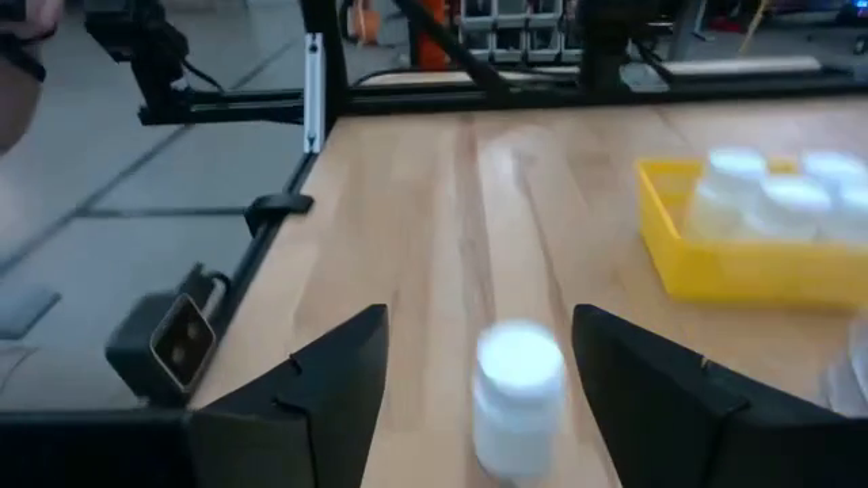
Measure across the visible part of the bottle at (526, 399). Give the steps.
Real span: about 3.8 cm
Edge pixels: (474, 399), (563, 399)
Span in pixels = 563 - 474 = 89 px
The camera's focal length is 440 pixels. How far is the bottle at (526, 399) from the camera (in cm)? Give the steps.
Distance = focal length * real span / span in pixels = 440 * 3.8 / 89 = 18.8 cm
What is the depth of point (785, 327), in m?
0.278
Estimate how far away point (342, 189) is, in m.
0.448
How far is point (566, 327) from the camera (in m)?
0.288
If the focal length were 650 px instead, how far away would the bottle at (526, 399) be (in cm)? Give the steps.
Distance = focal length * real span / span in pixels = 650 * 3.8 / 89 = 27.8 cm
